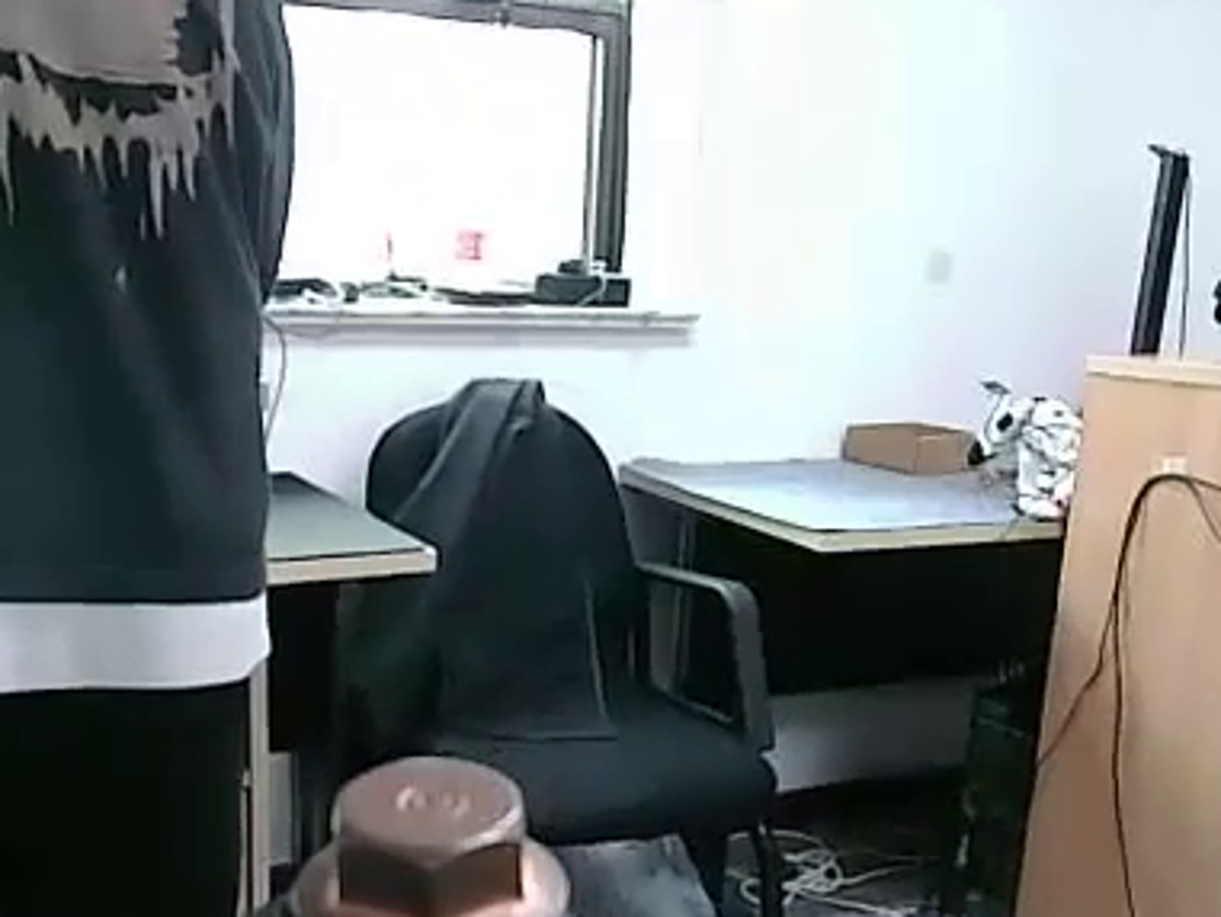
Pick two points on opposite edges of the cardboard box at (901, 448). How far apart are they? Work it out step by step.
Physical size ≈ 23.1 cm
Edges: (844, 448), (972, 448)
Size in pixels = 972 - 844 = 128 px
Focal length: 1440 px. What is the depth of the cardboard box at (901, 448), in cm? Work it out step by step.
Depth = focal length · physical size / size in pixels = 1440 · 23.1 / 128 = 259.9 cm
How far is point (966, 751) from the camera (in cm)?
273.5
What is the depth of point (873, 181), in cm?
264.8
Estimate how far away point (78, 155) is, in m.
0.80
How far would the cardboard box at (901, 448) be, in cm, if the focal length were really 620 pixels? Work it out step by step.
Depth = focal length · physical size / size in pixels = 620 · 23.1 / 128 = 111.9 cm
